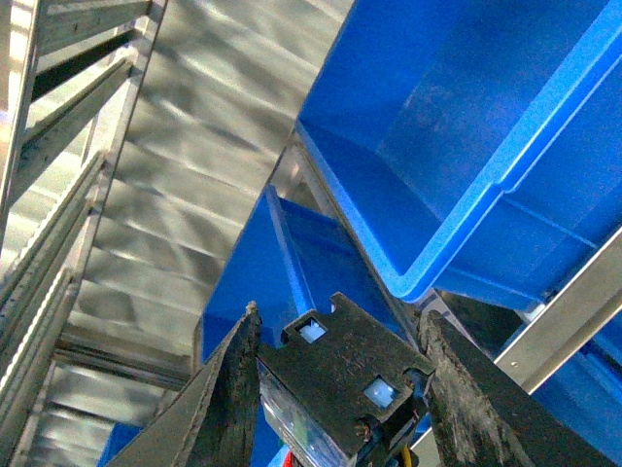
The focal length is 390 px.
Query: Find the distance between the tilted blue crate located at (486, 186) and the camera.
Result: 26.9 cm
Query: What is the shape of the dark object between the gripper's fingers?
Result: It is boxy, with flat sides and straight edges.
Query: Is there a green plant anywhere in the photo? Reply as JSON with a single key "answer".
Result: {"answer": "no"}
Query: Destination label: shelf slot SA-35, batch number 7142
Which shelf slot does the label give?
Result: Slot SA-35
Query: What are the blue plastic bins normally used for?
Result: Storing and carrying items
